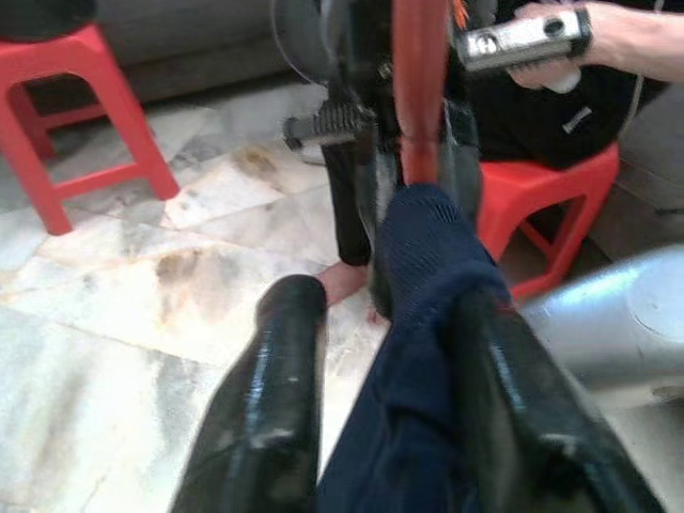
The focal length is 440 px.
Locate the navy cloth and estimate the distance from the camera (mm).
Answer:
[428, 278], 86 mm

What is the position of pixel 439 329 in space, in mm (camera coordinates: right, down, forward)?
(18, 13, 81)

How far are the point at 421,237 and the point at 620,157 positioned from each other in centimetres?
78.8

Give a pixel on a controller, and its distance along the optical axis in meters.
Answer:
(534, 36), 0.137 meters

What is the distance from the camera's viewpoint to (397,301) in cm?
9.1

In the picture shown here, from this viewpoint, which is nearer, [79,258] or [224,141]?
[79,258]

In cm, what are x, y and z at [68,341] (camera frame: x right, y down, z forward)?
(-55.2, 16.6, 86.0)

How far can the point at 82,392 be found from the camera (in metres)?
0.81

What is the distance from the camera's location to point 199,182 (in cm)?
115.0

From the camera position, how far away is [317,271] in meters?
1.00

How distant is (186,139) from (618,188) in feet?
3.57

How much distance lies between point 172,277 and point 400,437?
968 mm

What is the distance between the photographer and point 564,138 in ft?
1.93

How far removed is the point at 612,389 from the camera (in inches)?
10.43

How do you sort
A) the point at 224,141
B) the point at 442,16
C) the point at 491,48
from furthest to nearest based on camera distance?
the point at 224,141
the point at 491,48
the point at 442,16

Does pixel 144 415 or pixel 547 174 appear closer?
pixel 547 174

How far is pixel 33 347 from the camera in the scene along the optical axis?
0.85m

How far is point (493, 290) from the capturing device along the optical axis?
81mm

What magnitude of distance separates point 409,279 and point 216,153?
4.053 ft
